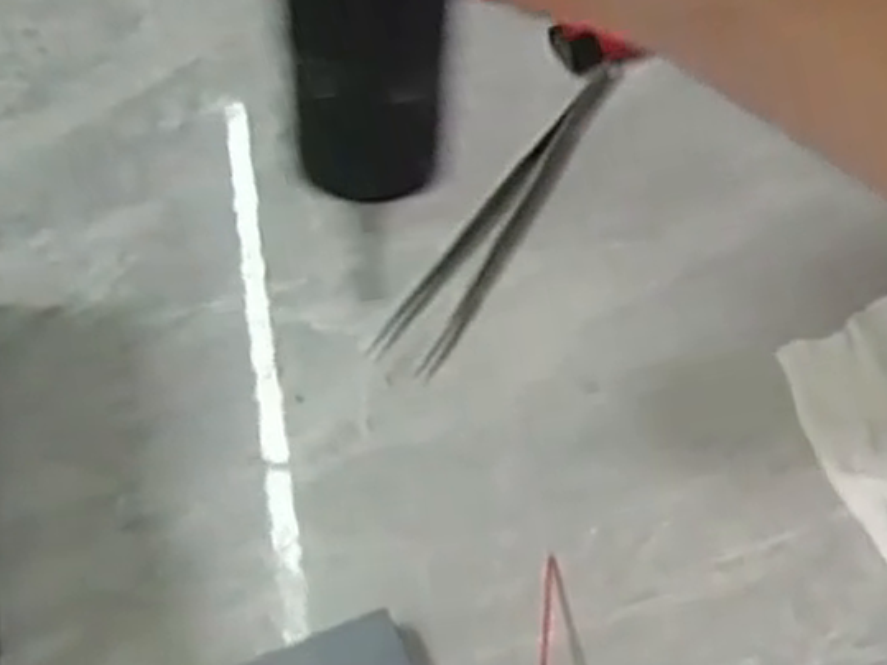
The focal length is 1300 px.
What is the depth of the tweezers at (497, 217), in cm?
38.7
